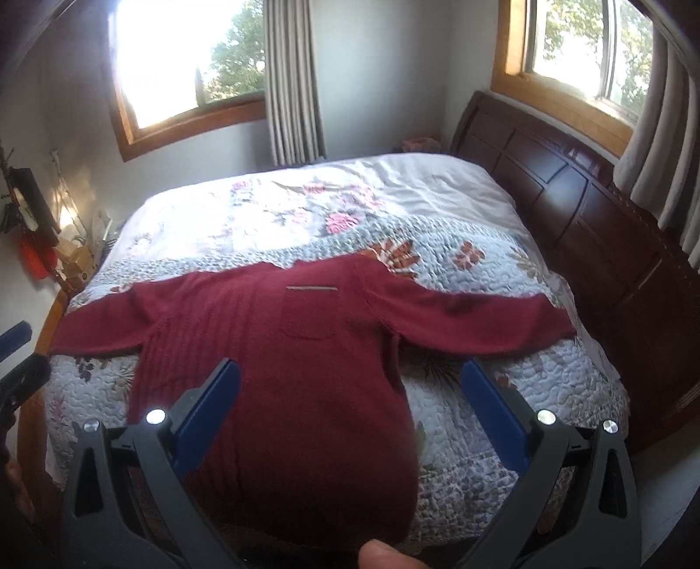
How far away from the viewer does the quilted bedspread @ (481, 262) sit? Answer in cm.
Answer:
54.5
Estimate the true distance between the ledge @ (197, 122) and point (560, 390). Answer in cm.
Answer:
243.2
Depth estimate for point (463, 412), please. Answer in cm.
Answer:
40.9
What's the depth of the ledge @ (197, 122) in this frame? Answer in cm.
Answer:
152.3
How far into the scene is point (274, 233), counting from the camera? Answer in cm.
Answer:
96.3
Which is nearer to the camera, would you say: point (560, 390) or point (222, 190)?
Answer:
point (560, 390)
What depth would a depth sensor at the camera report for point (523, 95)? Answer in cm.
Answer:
86.8
